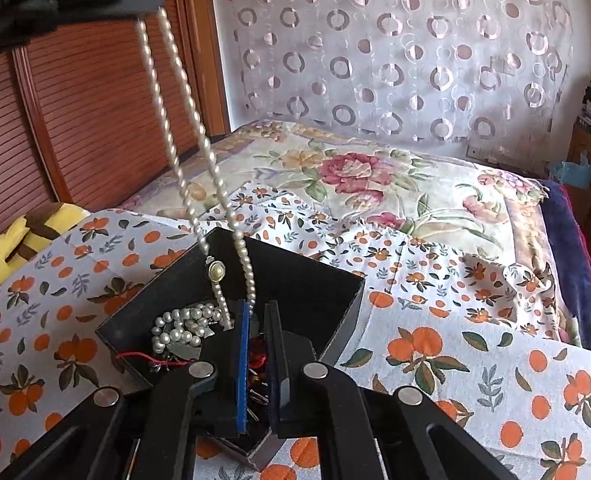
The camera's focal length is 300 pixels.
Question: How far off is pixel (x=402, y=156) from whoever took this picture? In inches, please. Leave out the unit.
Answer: 43.9

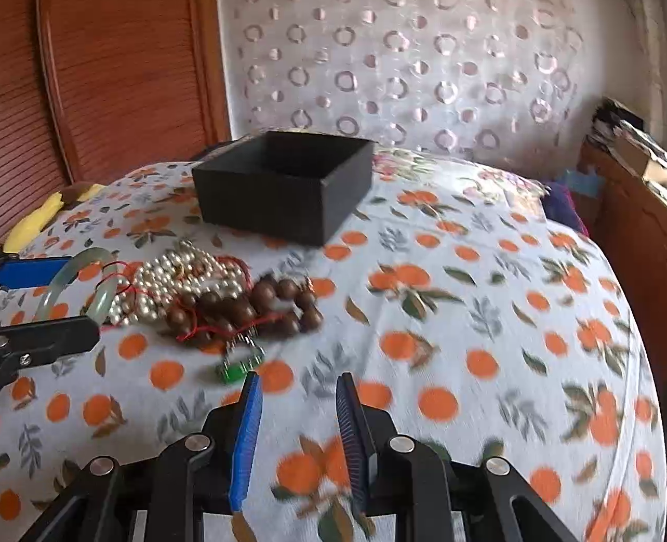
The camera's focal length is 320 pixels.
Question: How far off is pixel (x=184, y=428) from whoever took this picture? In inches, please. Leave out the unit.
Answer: 5.2

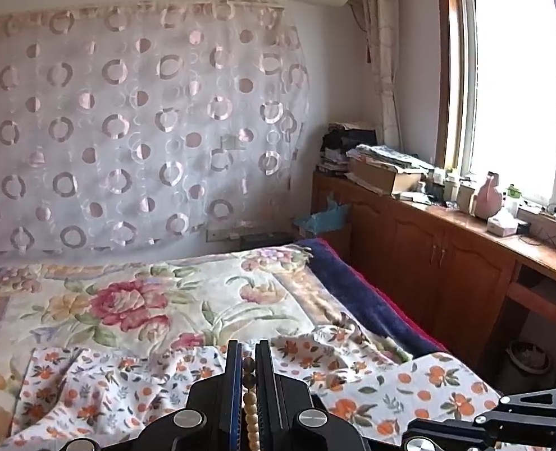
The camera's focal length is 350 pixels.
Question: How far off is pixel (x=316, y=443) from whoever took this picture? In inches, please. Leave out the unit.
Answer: 2.7

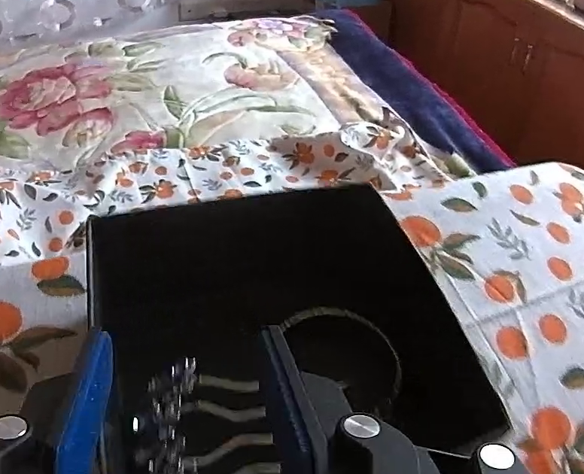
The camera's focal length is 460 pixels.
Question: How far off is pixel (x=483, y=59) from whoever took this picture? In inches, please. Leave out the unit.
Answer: 55.2

